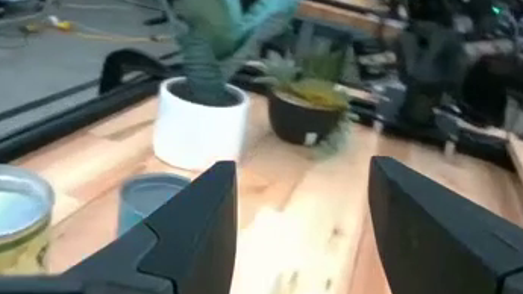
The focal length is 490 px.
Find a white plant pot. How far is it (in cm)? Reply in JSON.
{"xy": [199, 132], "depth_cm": 50.4}
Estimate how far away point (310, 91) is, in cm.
61.6
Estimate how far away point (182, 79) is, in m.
0.55
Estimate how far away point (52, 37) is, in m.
3.92
